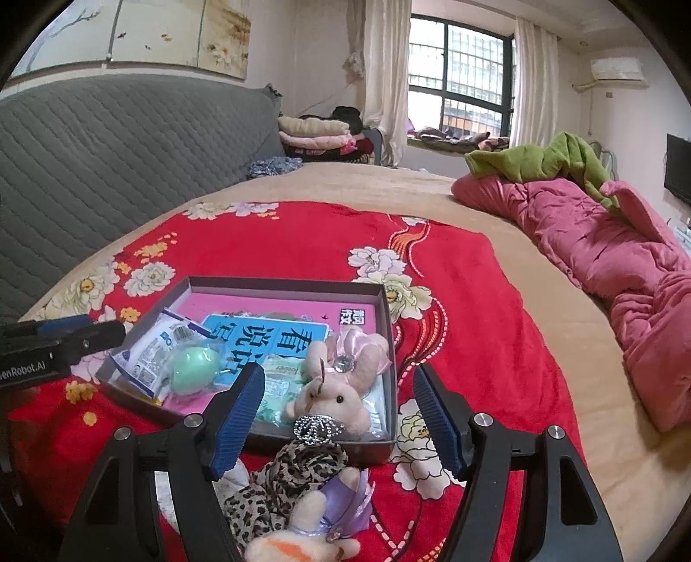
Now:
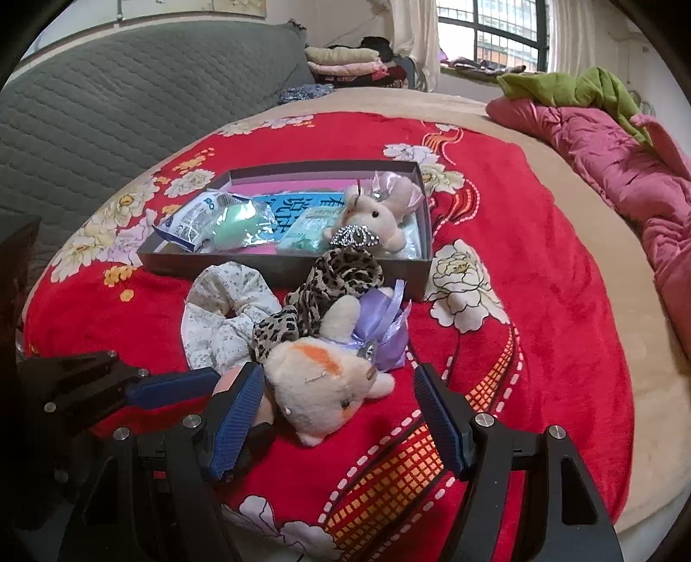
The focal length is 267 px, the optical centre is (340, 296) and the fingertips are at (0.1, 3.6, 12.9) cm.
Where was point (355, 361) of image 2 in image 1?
[324, 551]
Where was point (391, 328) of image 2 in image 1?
[357, 513]
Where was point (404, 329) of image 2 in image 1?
[368, 507]
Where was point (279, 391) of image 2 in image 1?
out of view
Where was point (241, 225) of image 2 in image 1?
[199, 371]
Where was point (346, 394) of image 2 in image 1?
out of view
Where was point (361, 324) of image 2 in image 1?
[328, 511]
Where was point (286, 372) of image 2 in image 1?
[265, 561]
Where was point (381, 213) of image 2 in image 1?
[346, 397]
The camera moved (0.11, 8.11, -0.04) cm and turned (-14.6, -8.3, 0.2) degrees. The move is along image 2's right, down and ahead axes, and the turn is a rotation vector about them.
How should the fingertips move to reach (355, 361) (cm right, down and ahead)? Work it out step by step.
Match in image 1: (324, 551)
Lens distortion: too large to triangulate
Depth ≈ 13.1 cm
Right of the camera = (x − centre x) × depth ÷ focal length = (355 − 340) × 13.1 ÷ 267 = 0.7 cm
Down from the camera = (y − centre y) × depth ÷ focal length = (361 − 296) × 13.1 ÷ 267 = 3.2 cm
From the fingertips = (right, down, depth) − fingertips = (0.7, 3.2, 13.1) − (0.1, 3.6, 12.9) = (0.6, -0.4, 0.2) cm
Would the fingertips close on that exact spot? yes
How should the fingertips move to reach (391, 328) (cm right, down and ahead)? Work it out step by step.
Match in image 1: (357, 513)
Lens distortion: too large to triangulate
Depth ≈ 15.6 cm
Right of the camera = (x − centre x) × depth ÷ focal length = (391 − 340) × 15.6 ÷ 267 = 3.0 cm
Down from the camera = (y − centre y) × depth ÷ focal length = (328 − 296) × 15.6 ÷ 267 = 1.9 cm
From the fingertips = (right, down, depth) − fingertips = (3.0, 1.9, 15.6) − (0.1, 3.6, 12.9) = (2.9, -1.7, 2.7) cm
Would the fingertips close on that exact spot? no
